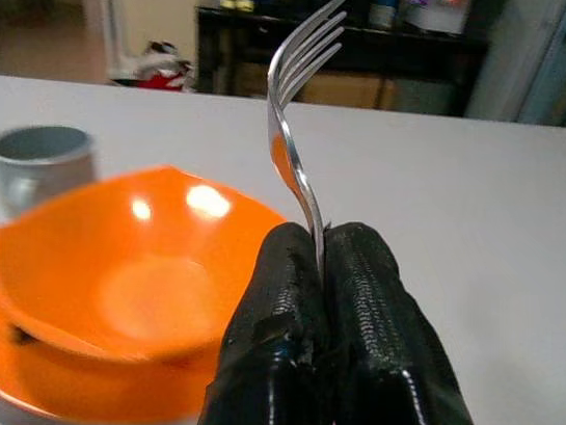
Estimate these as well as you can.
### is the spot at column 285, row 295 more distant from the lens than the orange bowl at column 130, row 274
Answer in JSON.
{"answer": false}

